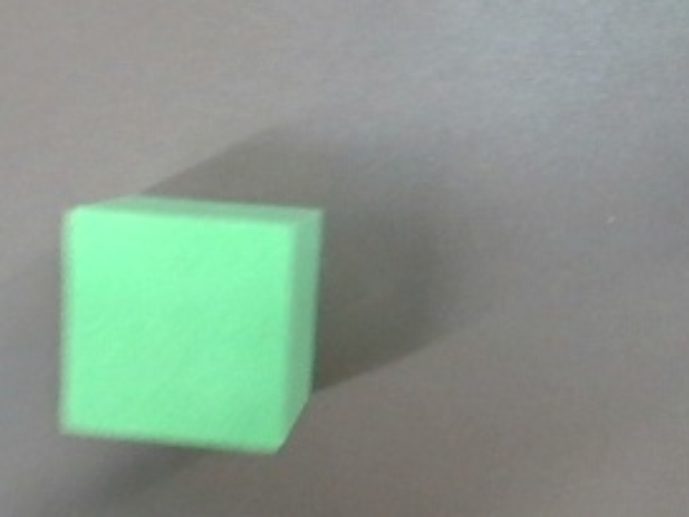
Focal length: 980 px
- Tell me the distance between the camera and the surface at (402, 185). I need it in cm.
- 30.4 cm
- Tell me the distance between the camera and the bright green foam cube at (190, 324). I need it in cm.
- 25.4 cm
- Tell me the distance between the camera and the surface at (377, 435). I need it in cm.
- 31.3 cm
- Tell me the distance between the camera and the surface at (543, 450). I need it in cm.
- 31.0 cm
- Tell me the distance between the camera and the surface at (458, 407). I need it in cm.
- 31.0 cm
